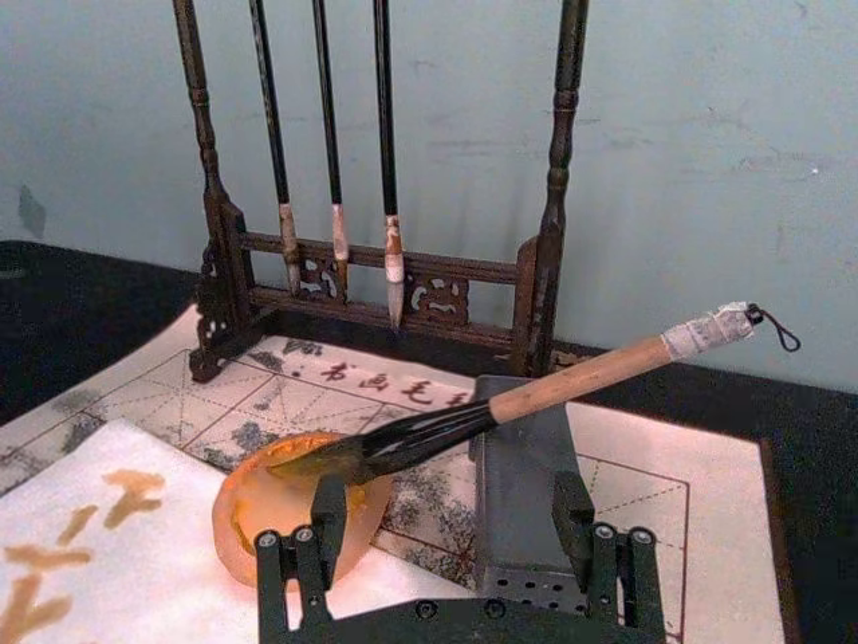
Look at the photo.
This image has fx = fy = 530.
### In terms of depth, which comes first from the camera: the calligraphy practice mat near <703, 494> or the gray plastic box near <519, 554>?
The gray plastic box

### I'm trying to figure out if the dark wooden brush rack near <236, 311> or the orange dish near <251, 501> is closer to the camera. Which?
The orange dish

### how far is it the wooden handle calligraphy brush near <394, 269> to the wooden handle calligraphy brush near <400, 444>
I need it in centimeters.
About 12.8 centimeters

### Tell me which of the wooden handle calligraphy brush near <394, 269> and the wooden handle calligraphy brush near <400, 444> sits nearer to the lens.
The wooden handle calligraphy brush near <400, 444>

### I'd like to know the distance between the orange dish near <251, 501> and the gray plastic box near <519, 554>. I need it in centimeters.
About 14.9 centimeters

